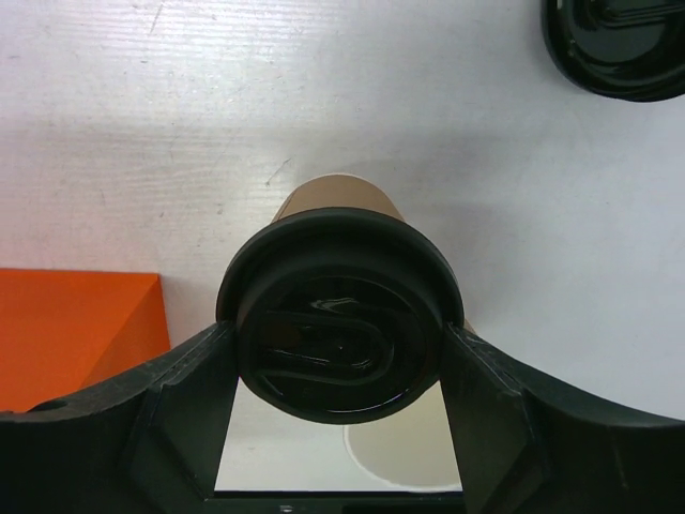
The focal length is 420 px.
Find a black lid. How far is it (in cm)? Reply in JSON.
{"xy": [338, 297], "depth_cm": 12.9}
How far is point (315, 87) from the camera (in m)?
0.231
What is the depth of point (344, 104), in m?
0.235
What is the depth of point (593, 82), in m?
0.206
